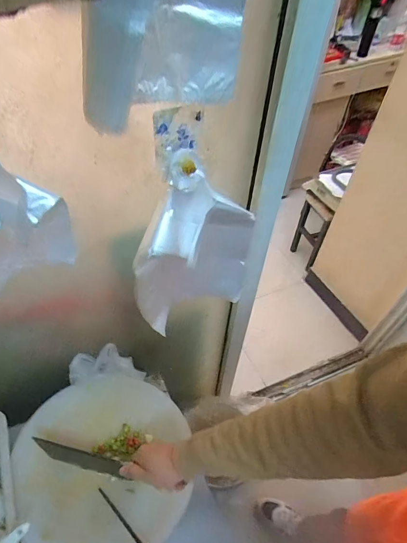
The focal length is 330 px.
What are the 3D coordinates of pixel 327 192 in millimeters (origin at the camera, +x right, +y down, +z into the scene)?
(625, -372, 1866)

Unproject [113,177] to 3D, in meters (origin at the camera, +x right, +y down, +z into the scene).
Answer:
(-0.133, -0.129, 0.503)

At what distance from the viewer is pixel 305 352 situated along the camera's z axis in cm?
182.9

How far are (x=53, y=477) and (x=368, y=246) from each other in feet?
6.392

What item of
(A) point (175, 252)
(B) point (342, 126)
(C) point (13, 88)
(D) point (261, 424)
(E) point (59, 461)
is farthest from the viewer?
(B) point (342, 126)

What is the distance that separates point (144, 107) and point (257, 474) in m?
0.512

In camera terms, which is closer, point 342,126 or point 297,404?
point 297,404

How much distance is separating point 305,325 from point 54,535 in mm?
1605

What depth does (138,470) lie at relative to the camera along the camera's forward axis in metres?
0.496

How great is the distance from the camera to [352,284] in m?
2.100

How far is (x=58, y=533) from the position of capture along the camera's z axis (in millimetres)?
520

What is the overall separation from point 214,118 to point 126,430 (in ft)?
1.922

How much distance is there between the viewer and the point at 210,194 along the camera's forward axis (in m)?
0.554

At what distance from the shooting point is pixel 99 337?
778 mm

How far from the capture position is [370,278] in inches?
82.09

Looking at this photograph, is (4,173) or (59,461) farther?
(59,461)

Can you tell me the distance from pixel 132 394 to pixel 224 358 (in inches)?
16.93

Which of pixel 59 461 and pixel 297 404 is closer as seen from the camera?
pixel 297 404

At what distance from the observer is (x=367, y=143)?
1.614 m

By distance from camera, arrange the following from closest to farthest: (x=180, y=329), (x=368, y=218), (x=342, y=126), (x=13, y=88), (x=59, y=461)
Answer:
(x=13, y=88) → (x=59, y=461) → (x=180, y=329) → (x=368, y=218) → (x=342, y=126)

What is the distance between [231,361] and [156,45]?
0.899 meters

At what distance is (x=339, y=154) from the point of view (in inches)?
87.83

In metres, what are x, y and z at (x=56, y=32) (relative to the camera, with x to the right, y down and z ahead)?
(-0.150, -0.233, 0.366)
